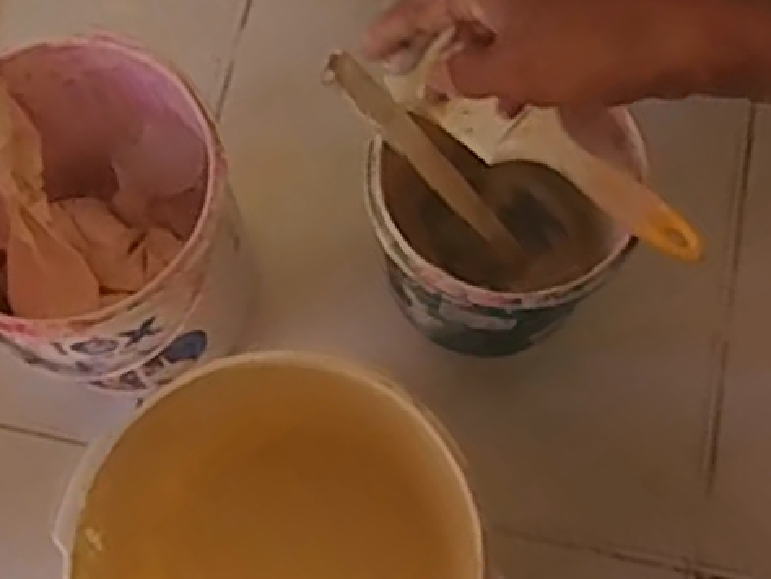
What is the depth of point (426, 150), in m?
0.612
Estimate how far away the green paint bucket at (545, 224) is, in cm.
67.2
